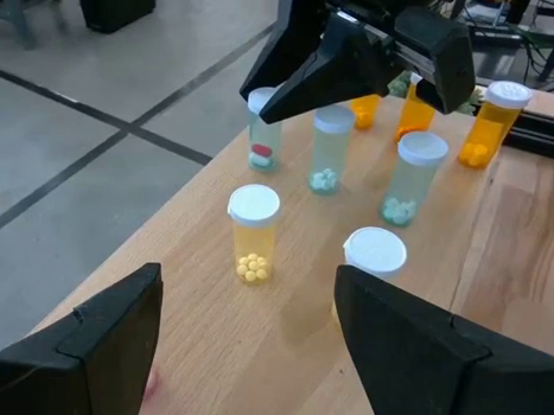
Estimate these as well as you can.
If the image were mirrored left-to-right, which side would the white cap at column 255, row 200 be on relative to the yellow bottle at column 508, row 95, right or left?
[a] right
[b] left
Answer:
a
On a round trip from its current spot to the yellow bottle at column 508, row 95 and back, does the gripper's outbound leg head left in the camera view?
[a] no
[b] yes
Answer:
a
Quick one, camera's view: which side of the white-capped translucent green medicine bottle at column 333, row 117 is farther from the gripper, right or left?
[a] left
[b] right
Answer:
b
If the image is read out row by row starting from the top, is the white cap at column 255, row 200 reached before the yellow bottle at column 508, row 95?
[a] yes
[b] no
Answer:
b
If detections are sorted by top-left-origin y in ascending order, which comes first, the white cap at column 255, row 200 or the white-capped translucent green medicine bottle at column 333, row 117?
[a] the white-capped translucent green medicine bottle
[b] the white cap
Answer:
a
